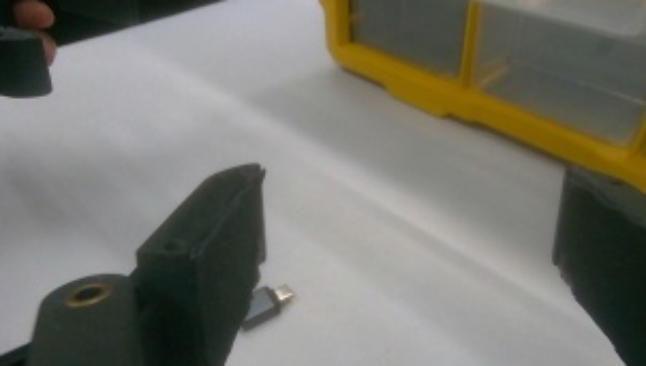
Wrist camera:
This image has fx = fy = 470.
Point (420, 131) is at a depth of 13 inches.
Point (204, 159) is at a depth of 13 inches.
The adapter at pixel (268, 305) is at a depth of 9 inches.
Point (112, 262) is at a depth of 10 inches.
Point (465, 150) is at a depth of 12 inches.
